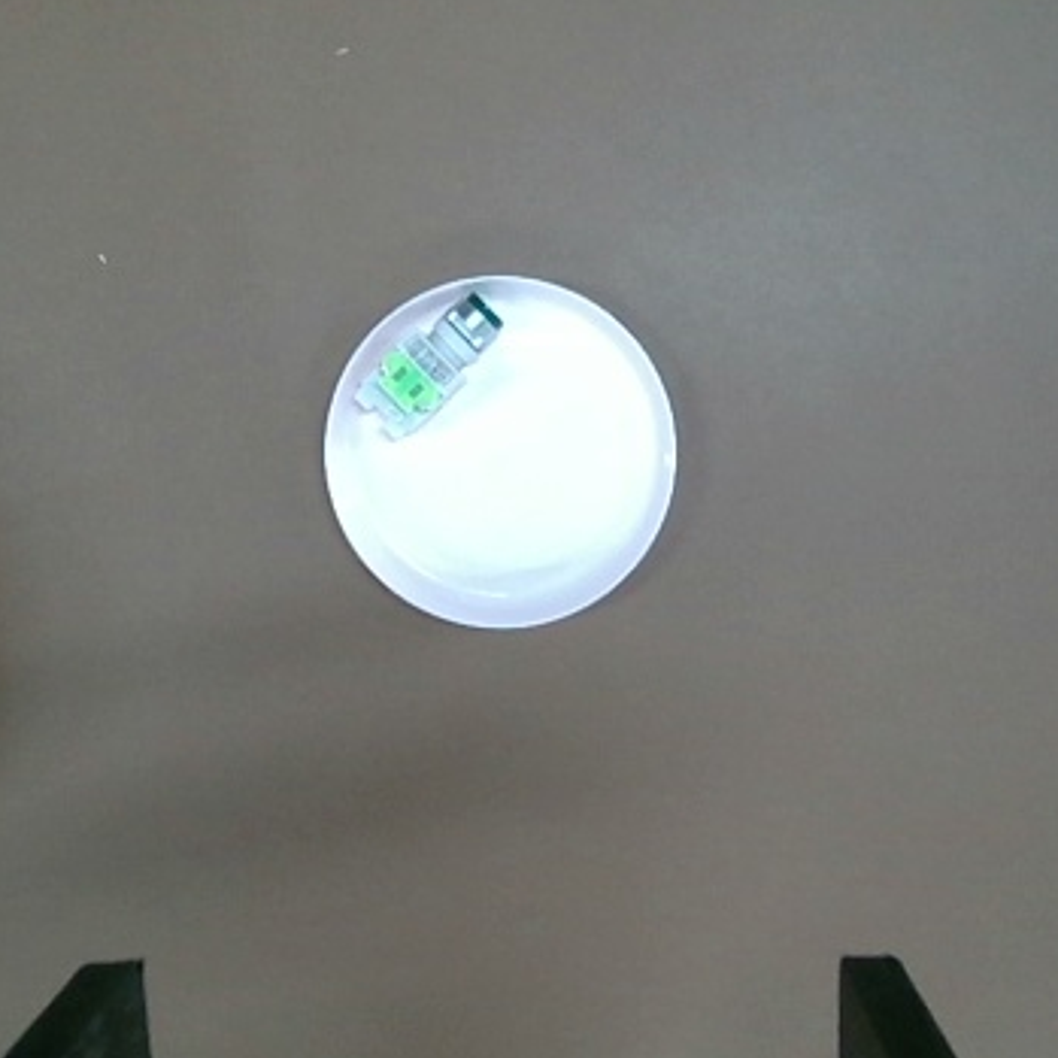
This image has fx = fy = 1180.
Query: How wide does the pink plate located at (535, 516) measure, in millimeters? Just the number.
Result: 187
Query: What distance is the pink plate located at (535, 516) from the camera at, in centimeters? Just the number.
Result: 64
